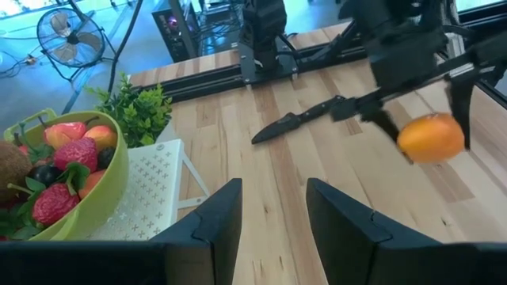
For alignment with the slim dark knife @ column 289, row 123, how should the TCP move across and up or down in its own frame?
right 5 cm, down 7 cm
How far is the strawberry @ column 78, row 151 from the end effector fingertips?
19 cm
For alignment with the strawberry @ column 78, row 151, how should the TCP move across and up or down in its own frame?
left 16 cm, down 2 cm
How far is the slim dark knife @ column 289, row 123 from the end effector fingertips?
37 cm
